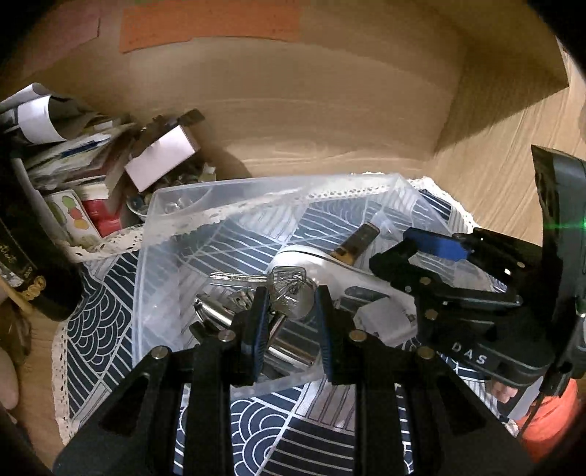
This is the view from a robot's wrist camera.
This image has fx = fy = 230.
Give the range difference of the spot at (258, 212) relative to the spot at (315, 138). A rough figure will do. Something like -5cm.
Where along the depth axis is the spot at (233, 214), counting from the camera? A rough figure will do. Maybe 23cm.
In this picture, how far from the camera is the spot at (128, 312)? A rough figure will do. 15cm or so.
